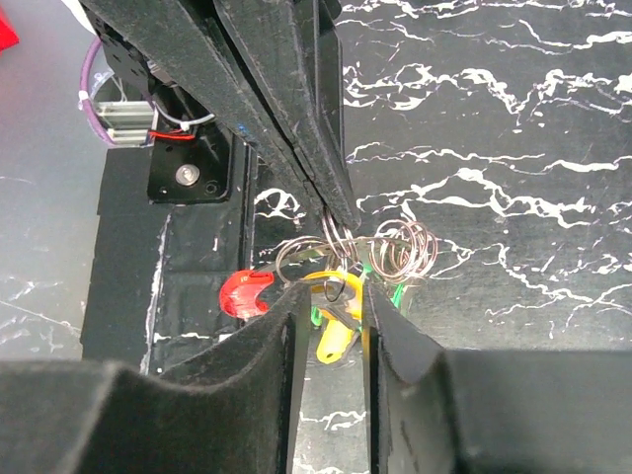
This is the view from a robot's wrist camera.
From the look of it, point [396, 220] is 13.7 inches from the camera.
Point [42, 165] has a depth from the camera of 15.8 inches.
Along the optical axis, point [622, 91] is offset behind point [250, 401] by 12.1 inches.
The difference in camera distance, point [437, 122] minus point [545, 419], is 13.7 inches.
Relative to the camera, point [1, 149] sits at a depth of 16.2 inches.
Taking depth into account, point [250, 401] and point [1, 149] are 17.9 inches apart.
